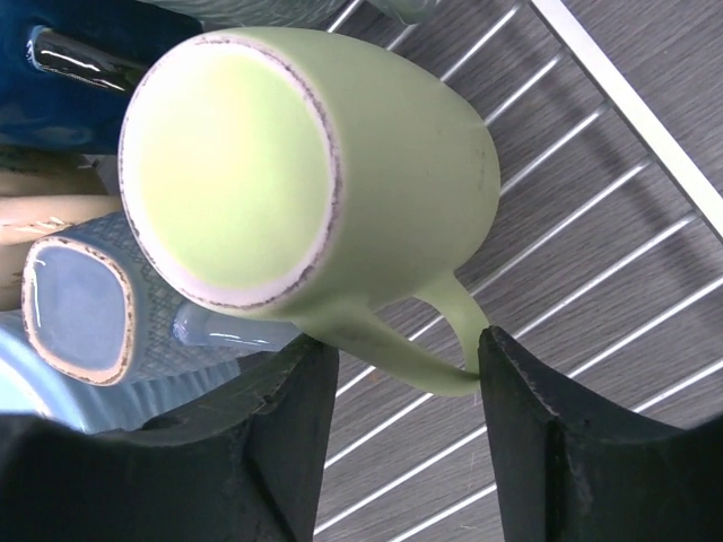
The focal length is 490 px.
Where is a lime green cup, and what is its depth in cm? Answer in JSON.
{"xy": [315, 169], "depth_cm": 9.6}
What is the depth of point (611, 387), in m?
0.22
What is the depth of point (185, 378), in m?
0.19
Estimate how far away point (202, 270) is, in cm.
10.5
